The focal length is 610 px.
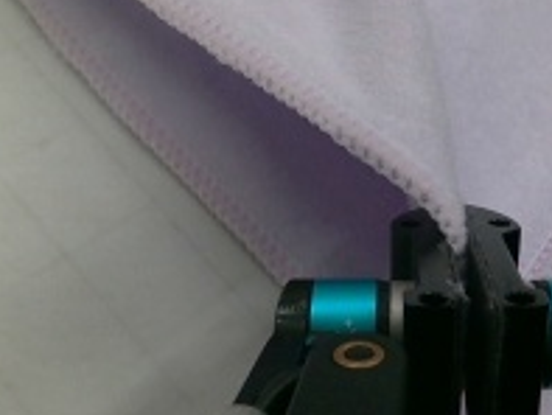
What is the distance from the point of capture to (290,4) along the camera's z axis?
0.459ft

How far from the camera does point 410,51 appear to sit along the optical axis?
141mm

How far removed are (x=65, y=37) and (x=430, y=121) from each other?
0.083 m

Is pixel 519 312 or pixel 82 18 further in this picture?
pixel 82 18

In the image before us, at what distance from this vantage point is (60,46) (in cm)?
14.5

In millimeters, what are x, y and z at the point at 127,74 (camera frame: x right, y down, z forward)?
(-32, -29, 144)

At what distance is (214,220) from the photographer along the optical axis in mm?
131

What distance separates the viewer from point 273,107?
0.451 feet

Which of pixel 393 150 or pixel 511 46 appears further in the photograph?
pixel 511 46

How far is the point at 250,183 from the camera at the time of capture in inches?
5.10

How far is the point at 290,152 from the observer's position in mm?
130

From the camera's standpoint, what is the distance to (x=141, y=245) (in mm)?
126

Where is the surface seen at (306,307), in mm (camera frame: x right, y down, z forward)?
(4, 14, 84)

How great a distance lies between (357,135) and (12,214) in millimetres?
69

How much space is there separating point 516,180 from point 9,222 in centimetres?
11.3

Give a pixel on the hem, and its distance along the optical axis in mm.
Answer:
[432, 194], 95 mm

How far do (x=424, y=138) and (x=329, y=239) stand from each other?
0.027 meters
